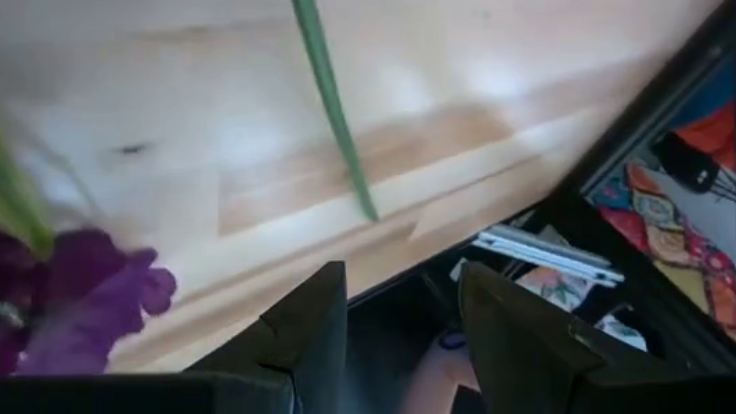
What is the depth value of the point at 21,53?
8.2 cm.
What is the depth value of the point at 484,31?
17.2 cm.
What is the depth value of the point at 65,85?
9.2 cm.
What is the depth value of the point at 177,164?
12.8 cm.
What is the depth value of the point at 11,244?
11.3 cm.
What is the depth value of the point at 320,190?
18.9 cm.
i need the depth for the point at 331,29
12.4 cm.
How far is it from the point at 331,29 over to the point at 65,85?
6.6 cm.
